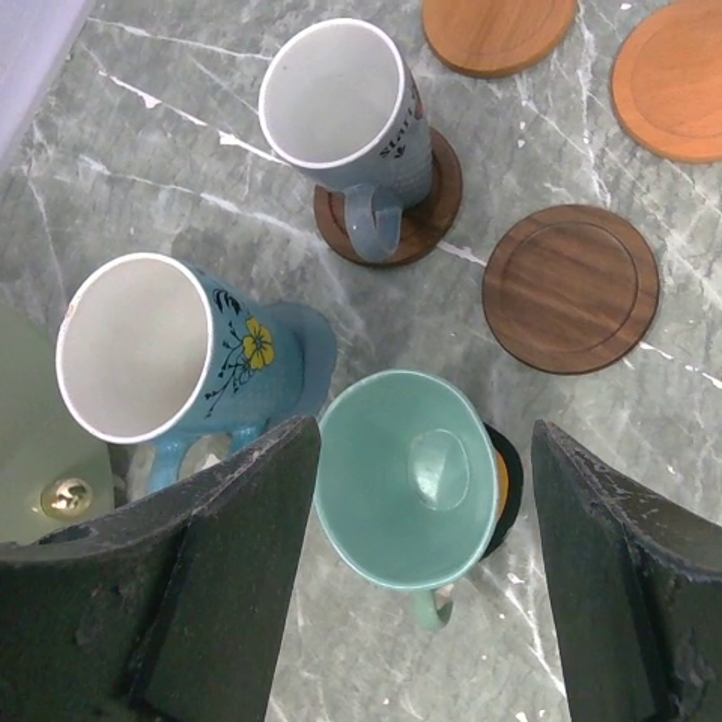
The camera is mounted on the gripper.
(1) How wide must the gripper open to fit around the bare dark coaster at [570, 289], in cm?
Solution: Around 9.0 centimetres
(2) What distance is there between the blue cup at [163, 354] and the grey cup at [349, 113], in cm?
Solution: Around 15.6 centimetres
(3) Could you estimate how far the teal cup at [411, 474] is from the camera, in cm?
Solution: Around 31.3 centimetres
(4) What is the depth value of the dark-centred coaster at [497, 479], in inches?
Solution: Around 9.6 inches
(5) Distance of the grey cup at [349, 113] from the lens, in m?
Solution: Around 0.301 metres
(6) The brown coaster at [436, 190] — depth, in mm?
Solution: Around 329 millimetres
